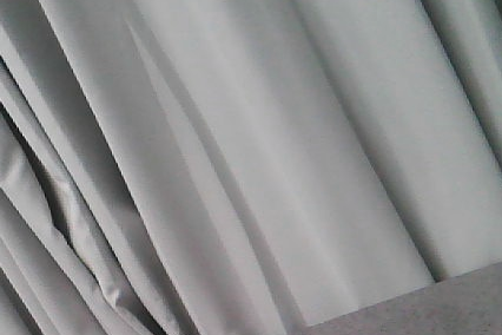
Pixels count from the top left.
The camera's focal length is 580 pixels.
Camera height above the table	30.0 centimetres.
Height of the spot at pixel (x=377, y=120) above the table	19.9 centimetres.
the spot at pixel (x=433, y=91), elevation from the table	20.6 centimetres.
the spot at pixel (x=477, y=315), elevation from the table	0.0 centimetres.
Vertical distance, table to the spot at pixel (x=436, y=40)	25.1 centimetres.
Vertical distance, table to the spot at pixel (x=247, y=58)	32.5 centimetres.
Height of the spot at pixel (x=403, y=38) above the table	26.8 centimetres.
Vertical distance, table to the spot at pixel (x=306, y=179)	17.3 centimetres.
